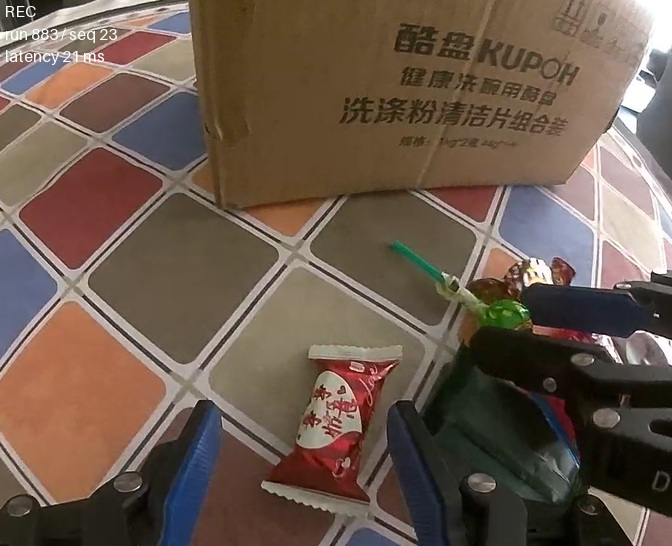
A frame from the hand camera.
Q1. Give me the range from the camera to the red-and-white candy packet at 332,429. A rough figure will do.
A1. 11 cm

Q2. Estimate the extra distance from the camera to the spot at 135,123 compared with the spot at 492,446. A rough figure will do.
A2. 9 cm

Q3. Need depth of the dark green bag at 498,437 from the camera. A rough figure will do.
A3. 13 cm

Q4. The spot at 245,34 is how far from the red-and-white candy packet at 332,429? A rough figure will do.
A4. 13 cm

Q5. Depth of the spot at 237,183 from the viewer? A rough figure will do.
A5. 16 cm

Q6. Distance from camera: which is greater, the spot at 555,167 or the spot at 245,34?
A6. the spot at 555,167

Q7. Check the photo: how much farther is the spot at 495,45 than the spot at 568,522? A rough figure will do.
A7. 7 cm

